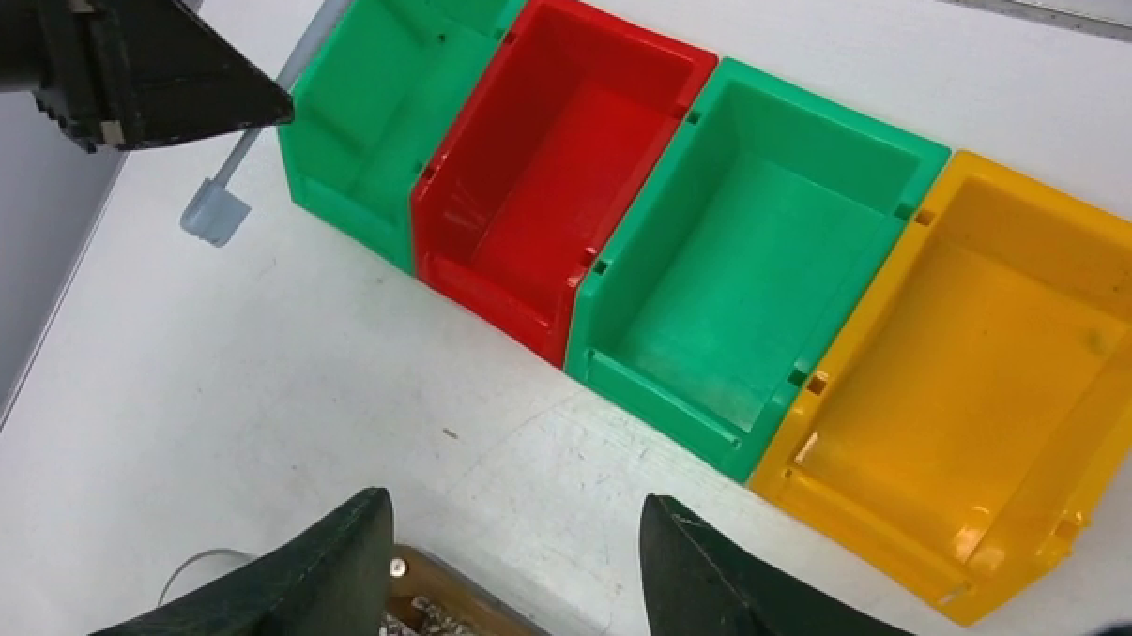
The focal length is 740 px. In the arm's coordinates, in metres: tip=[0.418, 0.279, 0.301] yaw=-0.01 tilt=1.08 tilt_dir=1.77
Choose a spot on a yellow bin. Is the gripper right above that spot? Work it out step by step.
Yellow bin: at (954, 438)
Spot straight below the gripper: (701, 533)
Gap right in the image ≈ 0.132 m
Gap up in the image ≈ 0.048 m
Image right, in the arm's axes = (cos(yaw), sin(yaw)) = (cos(-0.01), sin(-0.01)) = (1.000, -0.010)
Image up, in the arm's axes = (-sin(yaw), cos(yaw)) = (0.010, 1.000)
Move = gap right · image right + gap up · image up = 0.132 · (1.000, -0.010) + 0.048 · (0.010, 1.000) = (0.132, 0.047) m
Goal = tip + move = (0.418, 0.279) + (0.132, 0.047) = (0.550, 0.326) m
Length of the move = √(0.132² + 0.047²) = 0.140 m
Lined up (within 0.02 m)? 0.140 ≥ 0.02, so no
